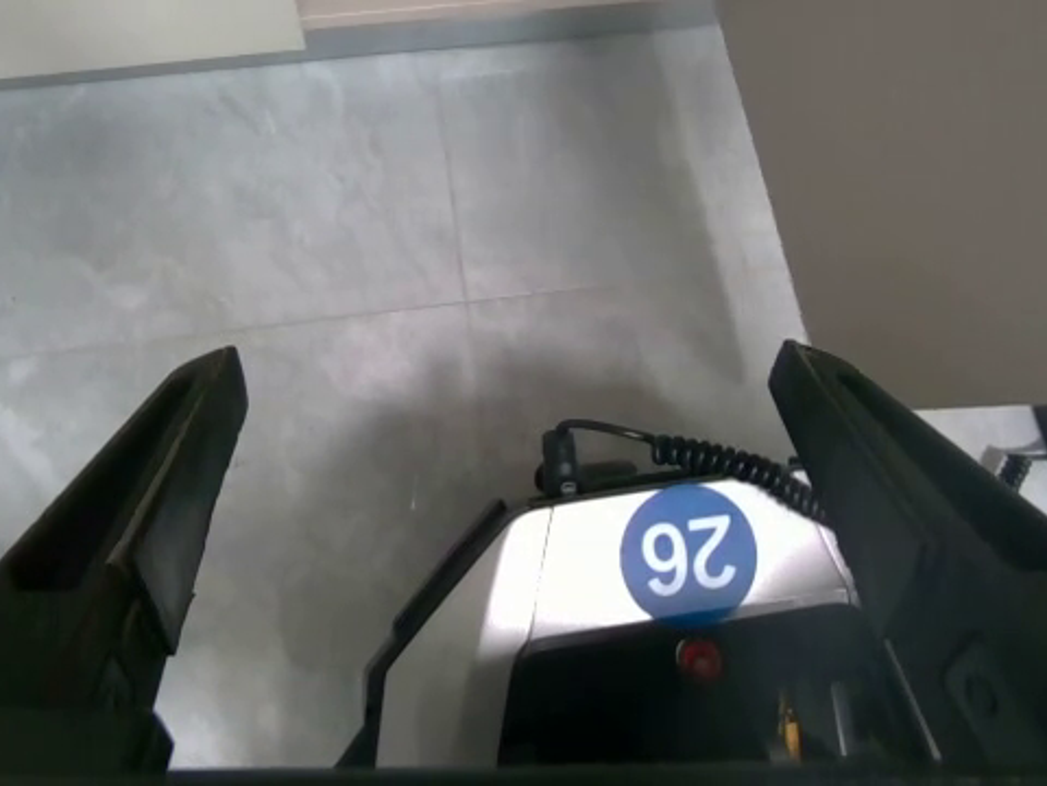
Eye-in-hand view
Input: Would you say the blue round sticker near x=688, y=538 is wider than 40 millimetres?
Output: yep
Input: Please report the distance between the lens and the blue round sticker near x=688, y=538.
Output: about 47.5 centimetres
